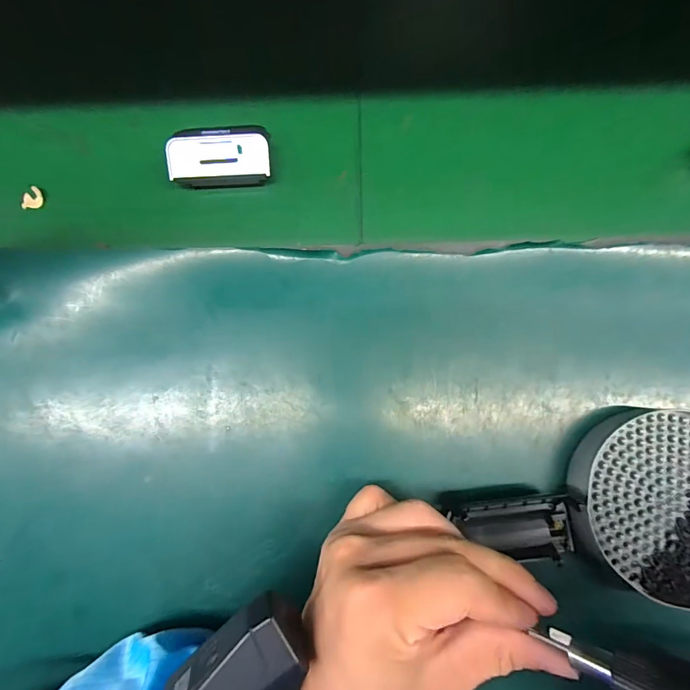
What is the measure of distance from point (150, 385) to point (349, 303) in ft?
0.506

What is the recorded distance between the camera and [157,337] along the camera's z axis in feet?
0.860

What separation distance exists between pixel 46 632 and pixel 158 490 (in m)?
0.122

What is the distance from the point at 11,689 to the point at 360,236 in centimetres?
39.5

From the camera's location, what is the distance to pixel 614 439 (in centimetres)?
25.9

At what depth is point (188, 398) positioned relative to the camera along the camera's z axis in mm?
259

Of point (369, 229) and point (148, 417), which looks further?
point (369, 229)

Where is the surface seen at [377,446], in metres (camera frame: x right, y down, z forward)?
(0.021, 0.069, 0.264)

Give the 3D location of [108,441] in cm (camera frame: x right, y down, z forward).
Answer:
(-16.9, 6.8, 25.5)

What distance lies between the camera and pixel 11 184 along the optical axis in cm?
28.3

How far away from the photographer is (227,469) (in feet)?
0.844

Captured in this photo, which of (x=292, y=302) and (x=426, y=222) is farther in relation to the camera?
(x=426, y=222)

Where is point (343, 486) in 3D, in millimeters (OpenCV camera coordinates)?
(-3, 96, 259)

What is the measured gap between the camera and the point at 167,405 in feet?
0.849

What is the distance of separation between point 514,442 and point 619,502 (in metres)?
0.068

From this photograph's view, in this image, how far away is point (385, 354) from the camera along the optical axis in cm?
27.2

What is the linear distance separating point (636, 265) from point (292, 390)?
25.6cm

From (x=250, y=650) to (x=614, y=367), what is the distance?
278 mm

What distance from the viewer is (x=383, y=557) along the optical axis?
180 millimetres

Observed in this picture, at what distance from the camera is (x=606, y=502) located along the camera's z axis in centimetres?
25.4

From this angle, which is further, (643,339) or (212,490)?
(643,339)
